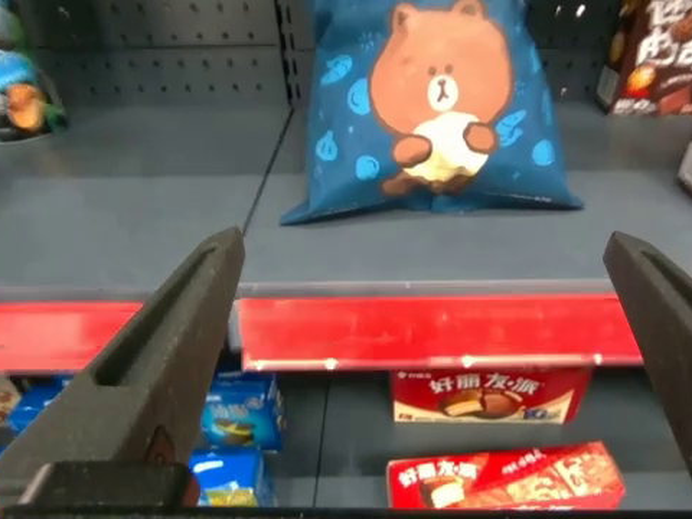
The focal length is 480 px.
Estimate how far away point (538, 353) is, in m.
0.278
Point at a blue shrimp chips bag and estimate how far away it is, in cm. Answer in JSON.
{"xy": [433, 139], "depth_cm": 27.2}
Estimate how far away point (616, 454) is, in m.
0.618
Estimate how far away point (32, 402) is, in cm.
53.3
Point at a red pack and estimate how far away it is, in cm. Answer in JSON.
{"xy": [561, 477], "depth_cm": 48.4}
